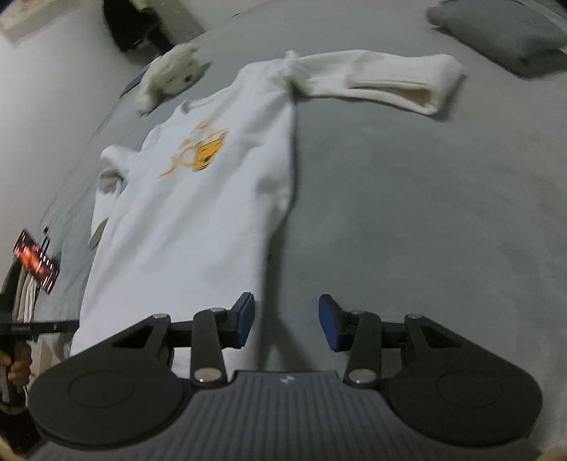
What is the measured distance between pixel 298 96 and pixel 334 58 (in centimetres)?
7.4

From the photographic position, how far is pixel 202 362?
0.199ft

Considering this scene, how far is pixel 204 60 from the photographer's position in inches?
26.02

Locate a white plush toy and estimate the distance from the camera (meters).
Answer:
(170, 71), 0.518 meters

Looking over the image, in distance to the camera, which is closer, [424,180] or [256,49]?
[424,180]

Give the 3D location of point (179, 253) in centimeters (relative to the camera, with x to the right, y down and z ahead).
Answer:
(-10.3, 1.6, 24.3)

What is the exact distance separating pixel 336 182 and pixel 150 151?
1.215 ft

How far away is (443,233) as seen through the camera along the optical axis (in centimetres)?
14.8

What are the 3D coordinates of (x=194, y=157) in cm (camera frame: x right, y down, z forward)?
(-12.1, -10.4, 32.6)

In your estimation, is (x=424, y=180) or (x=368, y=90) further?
(x=368, y=90)

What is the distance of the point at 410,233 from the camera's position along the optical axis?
15.8 centimetres

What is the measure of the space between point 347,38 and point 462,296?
427mm

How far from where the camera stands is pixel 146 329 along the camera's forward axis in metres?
0.078

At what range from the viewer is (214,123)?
350 millimetres

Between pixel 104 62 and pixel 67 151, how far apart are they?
95.1 cm

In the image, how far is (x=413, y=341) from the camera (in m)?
0.072

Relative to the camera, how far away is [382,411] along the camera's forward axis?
4.0 cm

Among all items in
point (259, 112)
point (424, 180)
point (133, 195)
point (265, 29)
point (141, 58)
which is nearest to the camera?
point (424, 180)
